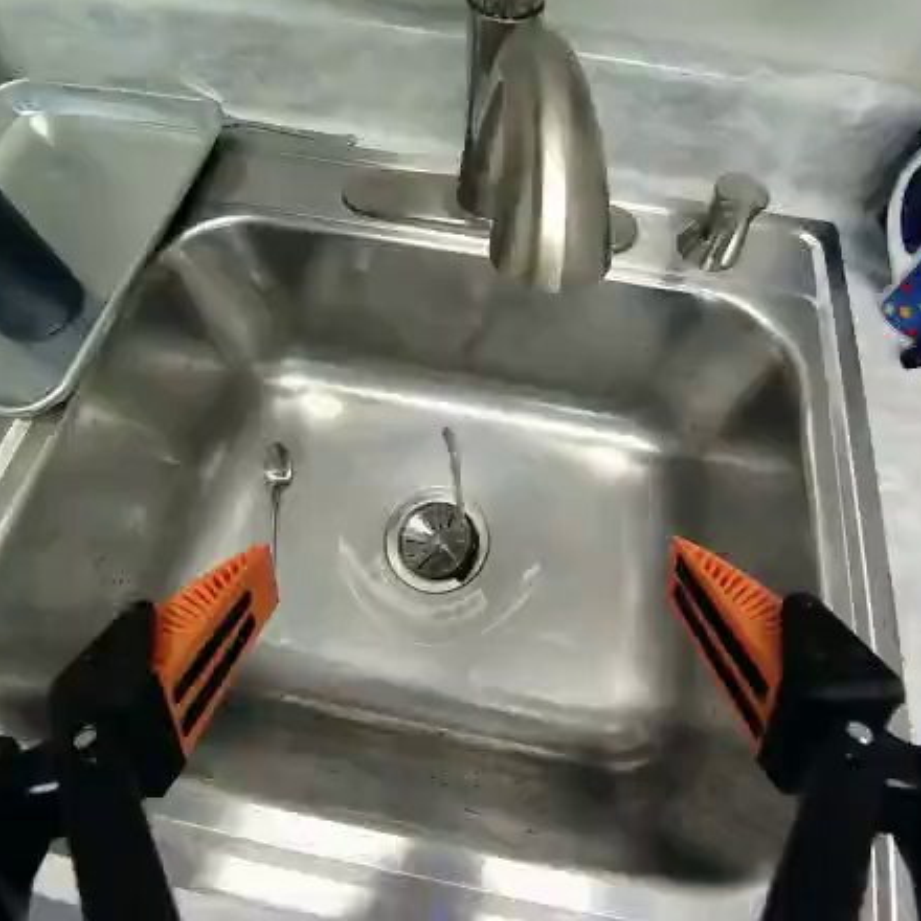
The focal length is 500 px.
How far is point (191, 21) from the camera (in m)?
0.42
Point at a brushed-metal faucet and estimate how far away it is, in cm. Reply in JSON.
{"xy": [528, 183], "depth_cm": 20.0}
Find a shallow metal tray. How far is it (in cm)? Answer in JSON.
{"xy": [97, 162], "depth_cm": 46.0}
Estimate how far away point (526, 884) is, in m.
0.27
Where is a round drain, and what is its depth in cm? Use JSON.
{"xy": [436, 549], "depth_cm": 54.8}
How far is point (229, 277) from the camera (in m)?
0.48
